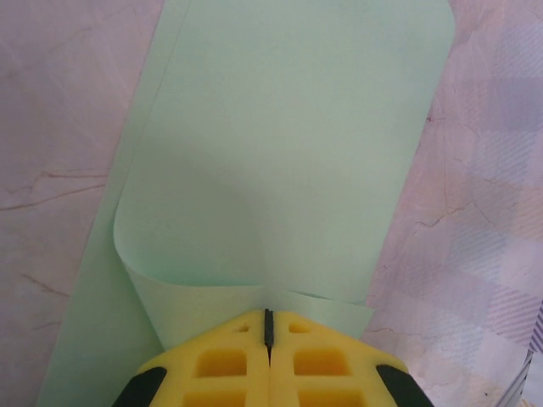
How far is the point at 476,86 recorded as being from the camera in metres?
0.16

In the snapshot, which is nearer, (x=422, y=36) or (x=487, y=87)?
(x=422, y=36)

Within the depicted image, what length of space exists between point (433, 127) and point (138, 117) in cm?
12.2

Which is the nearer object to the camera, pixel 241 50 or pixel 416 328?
pixel 241 50

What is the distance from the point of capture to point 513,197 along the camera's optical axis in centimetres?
24.9

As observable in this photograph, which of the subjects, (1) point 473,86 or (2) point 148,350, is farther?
(1) point 473,86

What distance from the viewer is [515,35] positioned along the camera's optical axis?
0.18m

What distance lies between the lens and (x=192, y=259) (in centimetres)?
7.5

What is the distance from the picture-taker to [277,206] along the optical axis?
3.48 inches

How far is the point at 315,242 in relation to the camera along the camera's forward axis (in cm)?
10.2

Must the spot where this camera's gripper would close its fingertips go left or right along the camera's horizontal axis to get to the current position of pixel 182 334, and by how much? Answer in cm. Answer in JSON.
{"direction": "left", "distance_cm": 2.0}

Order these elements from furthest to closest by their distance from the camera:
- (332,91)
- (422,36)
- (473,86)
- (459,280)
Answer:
(459,280) > (473,86) > (422,36) > (332,91)

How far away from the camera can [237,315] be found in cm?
8.7

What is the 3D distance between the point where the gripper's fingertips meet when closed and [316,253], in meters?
0.03

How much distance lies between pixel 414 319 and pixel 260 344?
130 mm

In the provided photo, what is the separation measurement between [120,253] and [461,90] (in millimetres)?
156

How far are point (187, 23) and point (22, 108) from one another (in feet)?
0.11

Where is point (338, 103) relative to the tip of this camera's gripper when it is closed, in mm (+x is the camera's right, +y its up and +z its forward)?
(20, 64, 3)

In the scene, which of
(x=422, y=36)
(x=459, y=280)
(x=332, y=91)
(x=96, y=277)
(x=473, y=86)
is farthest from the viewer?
(x=459, y=280)

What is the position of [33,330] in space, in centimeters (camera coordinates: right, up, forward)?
(-4.0, -2.2, 5.7)

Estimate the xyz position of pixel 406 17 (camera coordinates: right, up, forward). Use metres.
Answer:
(0.046, 0.062, 0.109)

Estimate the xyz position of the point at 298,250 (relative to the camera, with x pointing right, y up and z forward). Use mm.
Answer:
(9, -13, 97)

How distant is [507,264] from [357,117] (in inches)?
10.60

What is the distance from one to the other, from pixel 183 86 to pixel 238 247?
39 mm

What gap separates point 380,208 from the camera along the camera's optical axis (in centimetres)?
12.3

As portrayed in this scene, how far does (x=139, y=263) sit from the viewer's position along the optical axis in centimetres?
6.7

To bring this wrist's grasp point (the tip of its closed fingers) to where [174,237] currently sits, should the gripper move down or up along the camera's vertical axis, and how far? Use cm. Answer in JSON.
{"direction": "up", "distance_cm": 2.8}
